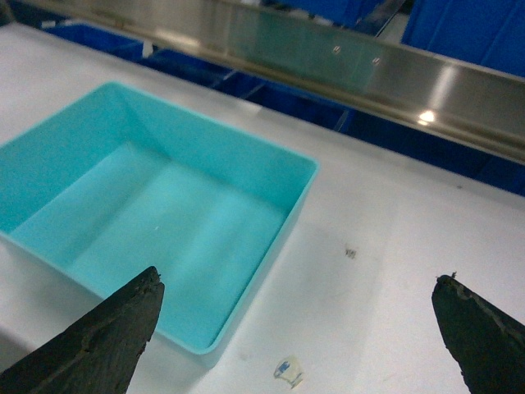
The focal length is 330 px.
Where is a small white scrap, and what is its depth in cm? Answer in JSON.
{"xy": [287, 372], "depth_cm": 32.2}
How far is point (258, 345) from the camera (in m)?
0.336
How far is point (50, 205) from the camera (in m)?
0.427
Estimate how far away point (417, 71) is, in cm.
44.1
